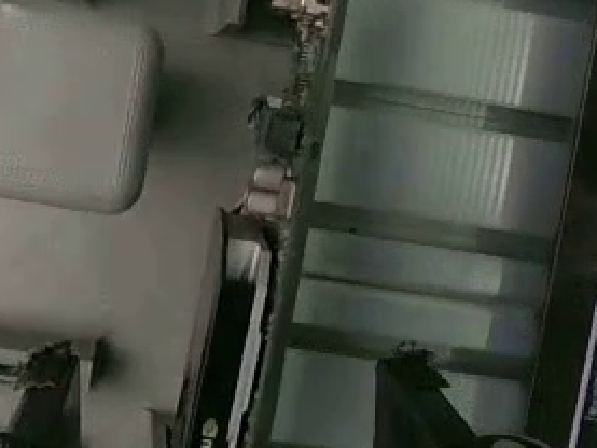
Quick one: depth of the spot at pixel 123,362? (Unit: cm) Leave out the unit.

26.9

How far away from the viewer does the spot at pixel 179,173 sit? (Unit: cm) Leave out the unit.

26.3

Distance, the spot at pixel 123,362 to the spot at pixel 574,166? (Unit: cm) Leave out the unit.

15.1

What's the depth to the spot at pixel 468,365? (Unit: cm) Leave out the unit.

29.1

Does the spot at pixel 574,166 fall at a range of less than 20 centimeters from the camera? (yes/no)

No

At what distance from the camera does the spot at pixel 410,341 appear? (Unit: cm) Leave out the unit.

28.7

